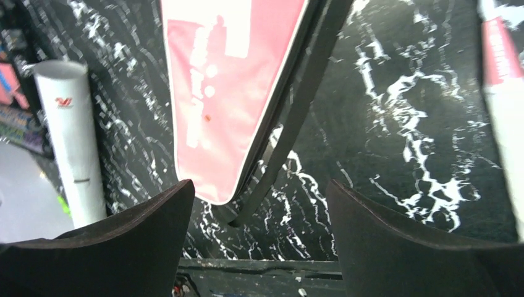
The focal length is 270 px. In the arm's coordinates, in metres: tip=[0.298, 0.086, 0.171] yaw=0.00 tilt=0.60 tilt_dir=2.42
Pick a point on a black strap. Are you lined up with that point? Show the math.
Black strap: pixel (306, 93)
Going straight down, the gripper lands at: (331, 106)
Gap right in the image ≈ -0.027 m
Gap up in the image ≈ 0.011 m
Image right, in the arm's axes = (cos(yaw), sin(yaw)) = (cos(0.00), sin(0.00)) = (1.000, 0.000)
Image up, in the arm's axes = (-sin(yaw), cos(yaw)) = (0.000, 1.000)
Move = gap right × image right + gap up × image up = -0.027 × (1.000, 0.000) + 0.011 × (0.000, 1.000) = (-0.027, 0.011) m
New position = tip + move = (0.298, 0.086) + (-0.027, 0.011) = (0.271, 0.097) m
Length of the move = √((-0.027)² + 0.011²) = 0.029 m
Lined up (within 0.02 m)? 0.029 ≥ 0.02, so no
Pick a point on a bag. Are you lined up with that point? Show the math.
Bag: pixel (235, 40)
Going straight down, the gripper lands at: (331, 106)
Gap right in the image ≈ -0.102 m
Gap up in the image ≈ 0.060 m
Image right, in the arm's axes = (cos(yaw), sin(yaw)) = (cos(0.00), sin(0.00)) = (1.000, 0.000)
Image up, in the arm's axes = (-sin(yaw), cos(yaw)) = (0.000, 1.000)
Move = gap right × image right + gap up × image up = -0.102 × (1.000, 0.000) + 0.060 × (0.000, 1.000) = (-0.102, 0.060) m
New position = tip + move = (0.298, 0.086) + (-0.102, 0.060) = (0.196, 0.146) m
Length of the move = √((-0.102)² + 0.060²) = 0.118 m
Lined up (within 0.02 m)? 0.118 ≥ 0.02, so no
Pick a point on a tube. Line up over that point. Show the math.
Tube: pixel (60, 75)
Going straight down, the gripper lands at: (331, 106)
Gap right in the image ≈ -0.390 m
Gap up in the image ≈ 0.004 m
Image right, in the arm's axes = (cos(yaw), sin(yaw)) = (cos(0.00), sin(0.00)) = (1.000, 0.000)
Image up, in the arm's axes = (-sin(yaw), cos(yaw)) = (0.000, 1.000)
Move = gap right × image right + gap up × image up = -0.390 × (1.000, 0.000) + 0.004 × (0.000, 1.000) = (-0.390, 0.004) m
New position = tip + move = (0.298, 0.086) + (-0.390, 0.004) = (-0.092, 0.090) m
Length of the move = √((-0.390)² + 0.004²) = 0.390 m
Lined up already (within 0.02 m)? 0.390 ≥ 0.02, so no
